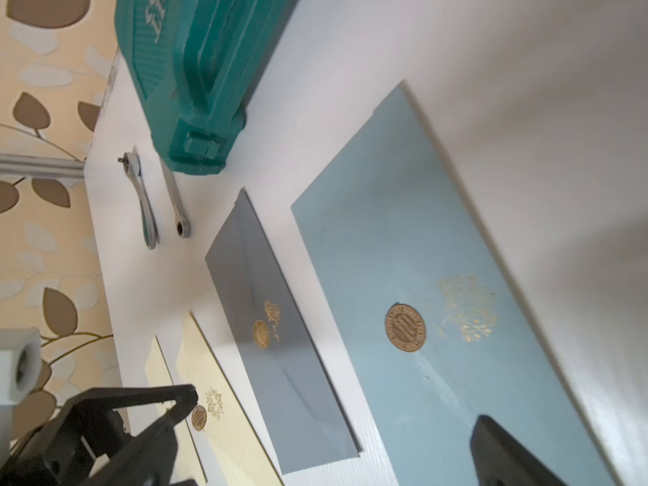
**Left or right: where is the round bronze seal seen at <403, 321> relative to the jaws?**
Right

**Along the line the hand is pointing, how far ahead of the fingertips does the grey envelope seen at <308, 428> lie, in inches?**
Approximately 4.0 inches

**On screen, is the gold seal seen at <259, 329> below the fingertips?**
No

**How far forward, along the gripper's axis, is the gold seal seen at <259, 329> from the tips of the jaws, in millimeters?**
Approximately 163 millimeters

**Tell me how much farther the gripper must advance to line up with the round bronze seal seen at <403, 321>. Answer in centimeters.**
Approximately 8.1 centimeters

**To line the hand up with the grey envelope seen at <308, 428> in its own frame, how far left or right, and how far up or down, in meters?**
Left: 0.011 meters / down: 0.133 meters

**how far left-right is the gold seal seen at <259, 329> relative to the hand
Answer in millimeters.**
Left: 57 millimeters

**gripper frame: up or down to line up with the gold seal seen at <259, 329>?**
Down

